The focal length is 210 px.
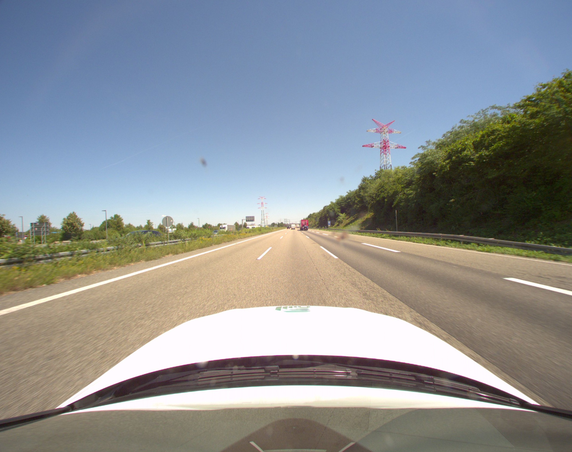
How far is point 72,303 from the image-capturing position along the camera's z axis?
14.6 ft

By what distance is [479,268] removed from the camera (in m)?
6.94

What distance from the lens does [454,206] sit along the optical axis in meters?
17.3

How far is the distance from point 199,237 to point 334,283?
1541 centimetres

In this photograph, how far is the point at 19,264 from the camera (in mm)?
6502

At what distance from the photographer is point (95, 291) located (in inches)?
206

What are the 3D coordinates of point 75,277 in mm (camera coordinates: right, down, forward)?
(-6857, 1677, 6844)

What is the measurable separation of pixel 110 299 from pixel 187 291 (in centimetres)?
151

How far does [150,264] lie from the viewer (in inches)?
360

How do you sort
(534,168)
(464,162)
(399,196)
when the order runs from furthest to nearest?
(399,196), (464,162), (534,168)

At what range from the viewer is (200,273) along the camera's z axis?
720 centimetres

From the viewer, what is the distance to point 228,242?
69.7ft

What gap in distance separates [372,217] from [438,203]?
21389 mm

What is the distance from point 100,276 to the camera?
22.8 feet

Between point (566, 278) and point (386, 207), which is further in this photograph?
point (386, 207)

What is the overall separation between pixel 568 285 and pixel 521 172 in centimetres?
1413

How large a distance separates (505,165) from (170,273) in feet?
71.9

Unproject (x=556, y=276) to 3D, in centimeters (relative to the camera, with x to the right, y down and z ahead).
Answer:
(722, 138, 579)

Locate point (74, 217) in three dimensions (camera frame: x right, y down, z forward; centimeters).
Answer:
(-5137, -159, 5103)

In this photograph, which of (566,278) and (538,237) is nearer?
(566,278)

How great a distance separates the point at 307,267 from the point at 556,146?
55.2 ft

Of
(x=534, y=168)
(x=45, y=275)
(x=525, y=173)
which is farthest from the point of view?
(x=534, y=168)

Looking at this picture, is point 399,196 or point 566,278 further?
point 399,196
